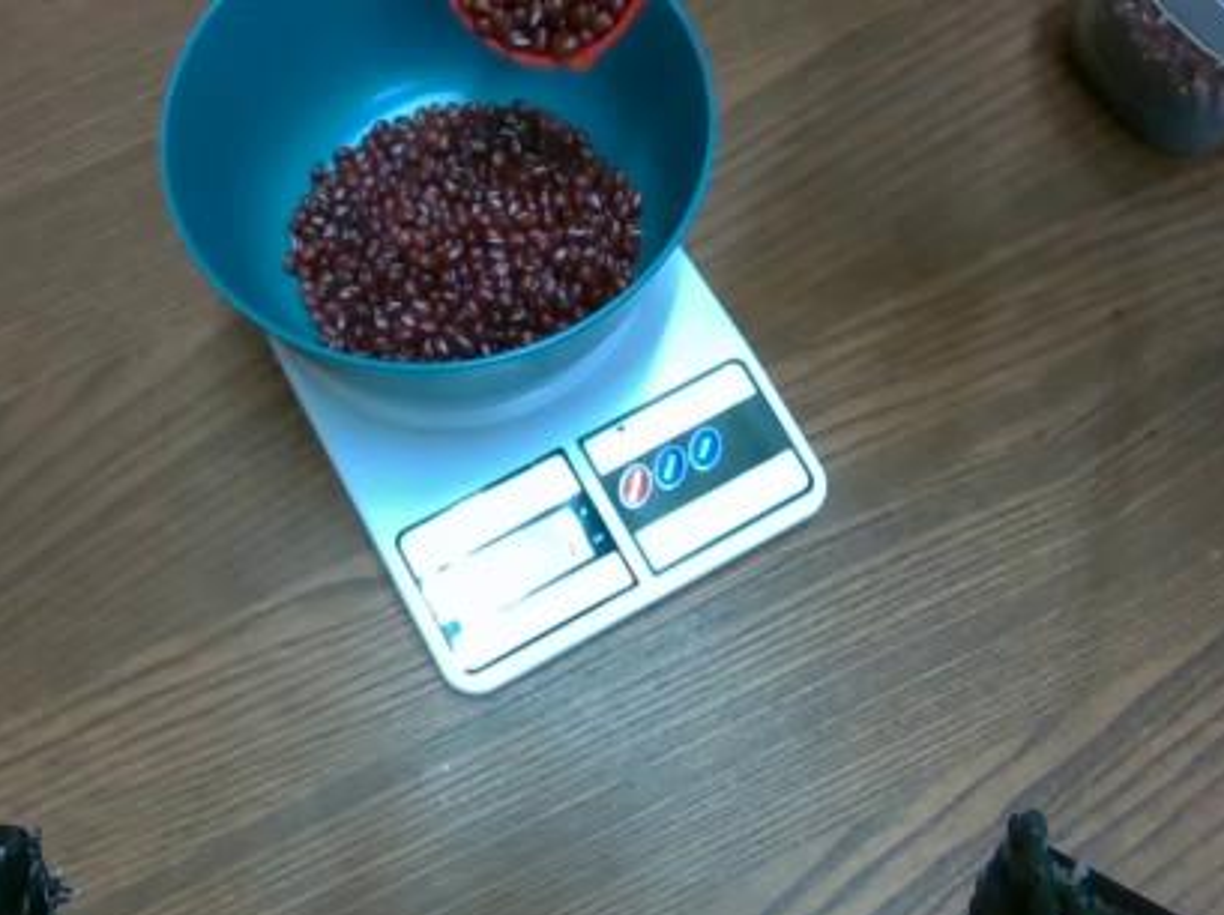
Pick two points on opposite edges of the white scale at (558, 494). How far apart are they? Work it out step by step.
Physical size ≈ 15.1 cm
Edges: (367, 524), (737, 334)
Size in pixels = sqrt((737 - 367)^2 + (524 - 334)^2) = 416 px
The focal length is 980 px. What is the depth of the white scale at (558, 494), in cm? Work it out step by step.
Distance = focal length * physical size / size in pixels = 980 * 15.1 / 416 = 35.6 cm
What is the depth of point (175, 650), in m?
0.355
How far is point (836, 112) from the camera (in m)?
0.410
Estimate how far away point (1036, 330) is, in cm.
37.8
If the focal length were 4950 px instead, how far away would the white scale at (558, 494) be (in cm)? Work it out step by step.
Distance = focal length * physical size / size in pixels = 4950 * 15.1 / 416 = 179.7 cm
